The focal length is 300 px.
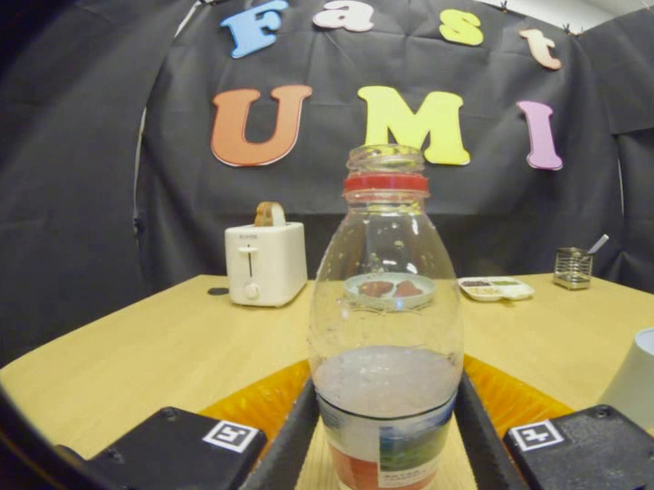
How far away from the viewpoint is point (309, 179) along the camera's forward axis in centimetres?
80.8

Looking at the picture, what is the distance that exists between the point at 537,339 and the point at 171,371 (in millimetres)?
458

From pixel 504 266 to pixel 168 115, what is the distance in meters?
1.241

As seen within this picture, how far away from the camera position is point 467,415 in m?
0.092

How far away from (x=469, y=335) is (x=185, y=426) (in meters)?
0.373

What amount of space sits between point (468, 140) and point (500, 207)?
0.260 m

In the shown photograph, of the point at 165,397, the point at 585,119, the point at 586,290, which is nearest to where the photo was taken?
the point at 165,397

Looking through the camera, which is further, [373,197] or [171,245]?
[171,245]

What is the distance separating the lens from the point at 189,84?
81.7cm

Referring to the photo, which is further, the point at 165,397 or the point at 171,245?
the point at 171,245

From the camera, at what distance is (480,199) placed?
0.777 meters

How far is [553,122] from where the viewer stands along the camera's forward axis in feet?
2.454

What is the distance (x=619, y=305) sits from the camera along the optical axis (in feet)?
1.147

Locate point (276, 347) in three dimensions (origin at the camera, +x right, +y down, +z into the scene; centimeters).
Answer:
(-6.8, 14.6, 35.1)

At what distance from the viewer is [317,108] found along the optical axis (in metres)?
0.809

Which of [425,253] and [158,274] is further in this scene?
[158,274]

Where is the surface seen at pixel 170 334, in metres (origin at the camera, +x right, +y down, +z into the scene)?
(-0.235, 0.145, 0.371)

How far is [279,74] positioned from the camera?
2.676 ft

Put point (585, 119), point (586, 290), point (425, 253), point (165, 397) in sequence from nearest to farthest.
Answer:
point (425, 253)
point (165, 397)
point (586, 290)
point (585, 119)

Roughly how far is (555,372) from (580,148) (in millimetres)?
1041

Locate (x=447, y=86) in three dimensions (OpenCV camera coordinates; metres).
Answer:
(0.364, -0.607, 0.784)

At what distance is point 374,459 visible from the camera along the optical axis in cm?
9.5

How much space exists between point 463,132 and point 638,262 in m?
0.883
